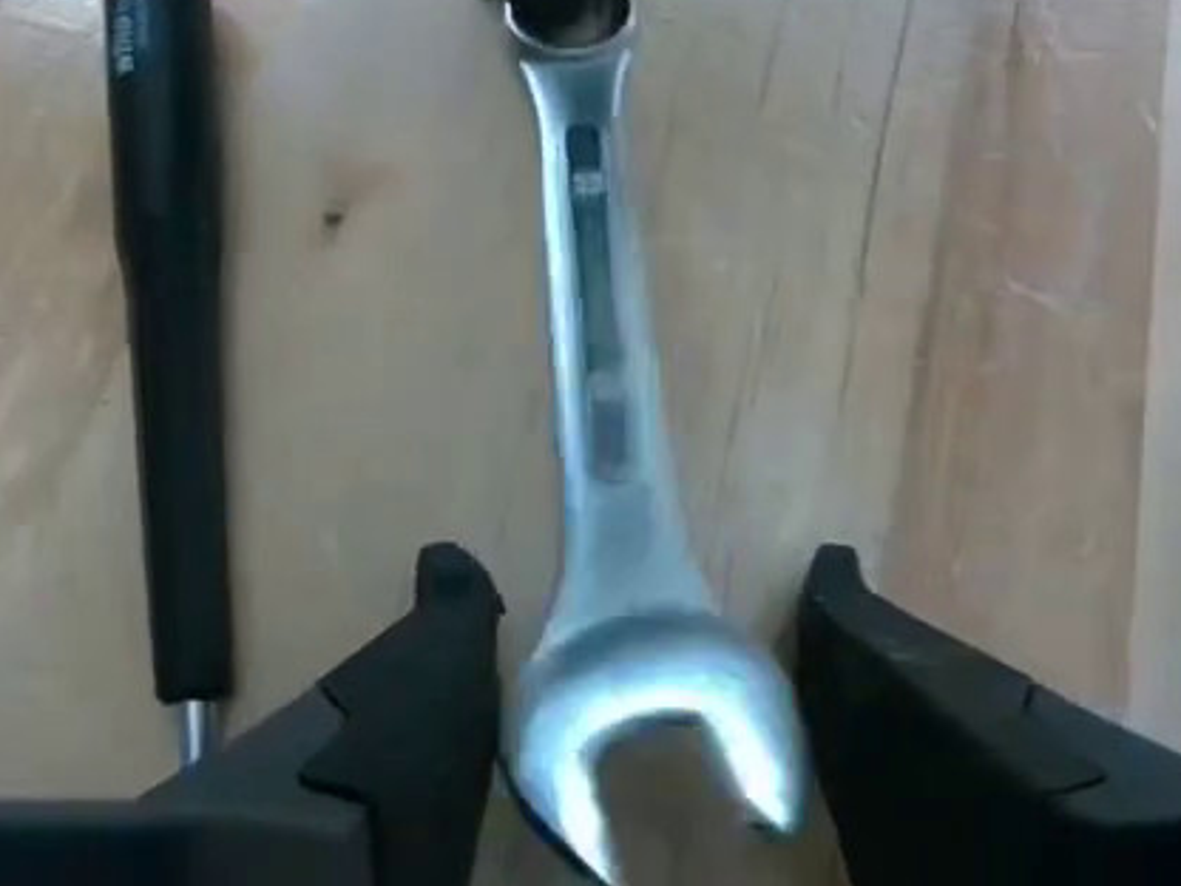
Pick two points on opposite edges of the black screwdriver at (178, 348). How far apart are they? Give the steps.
Actual span ≈ 1.0 cm
Edge pixels: (132, 351), (223, 346)
Apparent span = √((223 − 132)² + (351 − 346)²) = 91 px
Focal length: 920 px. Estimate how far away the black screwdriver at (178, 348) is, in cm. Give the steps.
Distance from the camera = focal length × actual span ÷ apparent span = 920 × 1.0 ÷ 91 = 10.1 cm
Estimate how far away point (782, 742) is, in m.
0.10
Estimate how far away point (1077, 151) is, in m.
0.11
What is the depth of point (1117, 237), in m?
0.11
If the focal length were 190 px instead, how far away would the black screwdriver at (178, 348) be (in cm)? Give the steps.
Distance from the camera = focal length × actual span ÷ apparent span = 190 × 1.0 ÷ 91 = 2.1 cm
